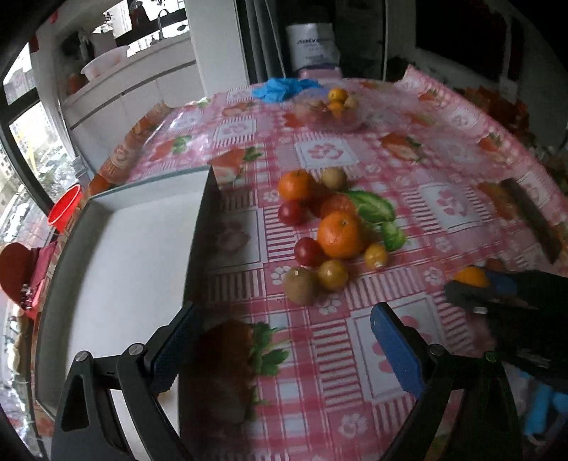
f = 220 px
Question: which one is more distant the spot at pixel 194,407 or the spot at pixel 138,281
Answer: the spot at pixel 138,281

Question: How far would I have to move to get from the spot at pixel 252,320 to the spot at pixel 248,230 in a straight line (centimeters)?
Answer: 8.8 cm

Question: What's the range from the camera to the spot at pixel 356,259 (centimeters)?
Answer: 17.8 cm

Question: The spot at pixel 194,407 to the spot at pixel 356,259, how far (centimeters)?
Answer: 17.7 cm

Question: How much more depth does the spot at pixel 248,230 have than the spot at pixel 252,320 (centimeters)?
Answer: 5.1 cm

